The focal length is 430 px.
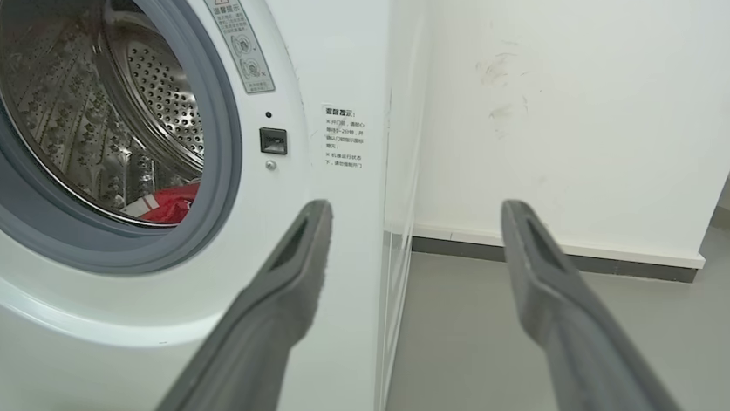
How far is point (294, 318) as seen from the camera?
0.088 m

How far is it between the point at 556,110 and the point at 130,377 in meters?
0.859

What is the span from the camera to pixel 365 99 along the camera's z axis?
31.8 centimetres

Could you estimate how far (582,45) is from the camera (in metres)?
0.805

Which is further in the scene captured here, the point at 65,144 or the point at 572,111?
the point at 572,111

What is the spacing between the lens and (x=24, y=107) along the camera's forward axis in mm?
561

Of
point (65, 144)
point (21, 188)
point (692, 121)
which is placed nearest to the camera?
point (21, 188)

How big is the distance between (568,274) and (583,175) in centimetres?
94.6

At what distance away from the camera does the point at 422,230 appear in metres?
1.042

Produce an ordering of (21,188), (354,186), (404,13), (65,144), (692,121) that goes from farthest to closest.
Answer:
(692,121), (65,144), (21,188), (354,186), (404,13)

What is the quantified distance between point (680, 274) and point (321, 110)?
103.0 cm

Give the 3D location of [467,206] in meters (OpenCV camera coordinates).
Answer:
(0.246, 0.002, 1.011)

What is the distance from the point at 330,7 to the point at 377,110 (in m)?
0.077

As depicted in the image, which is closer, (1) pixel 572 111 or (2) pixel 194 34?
(2) pixel 194 34

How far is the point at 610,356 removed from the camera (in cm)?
6.5

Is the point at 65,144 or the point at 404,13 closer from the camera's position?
the point at 404,13

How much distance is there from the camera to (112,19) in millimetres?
736

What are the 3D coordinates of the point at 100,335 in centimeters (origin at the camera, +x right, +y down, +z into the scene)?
(-29.5, 14.5, 51.0)

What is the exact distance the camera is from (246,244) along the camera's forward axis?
0.429 m

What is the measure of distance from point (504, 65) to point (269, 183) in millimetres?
658

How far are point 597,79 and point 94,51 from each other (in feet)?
3.051

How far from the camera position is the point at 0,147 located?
512 millimetres

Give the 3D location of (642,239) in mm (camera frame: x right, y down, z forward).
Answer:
(647, 81, 941)
